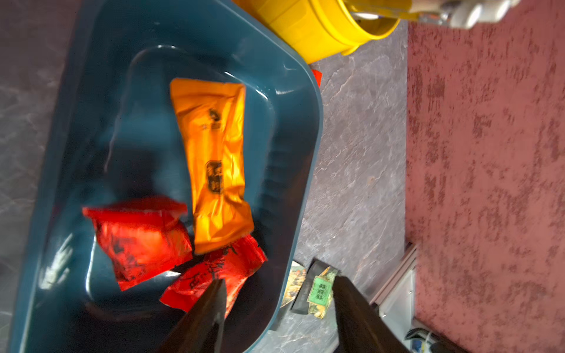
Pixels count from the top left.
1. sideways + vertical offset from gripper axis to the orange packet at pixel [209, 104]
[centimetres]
It's 6 centimetres to the left and 6 centimetres up in the gripper's frame.
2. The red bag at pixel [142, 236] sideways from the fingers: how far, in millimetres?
Roughly 91 millimetres to the left.
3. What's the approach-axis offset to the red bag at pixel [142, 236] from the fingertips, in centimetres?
Looks like 4 centimetres.
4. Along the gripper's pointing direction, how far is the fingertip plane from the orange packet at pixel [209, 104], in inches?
Estimated 4 inches.
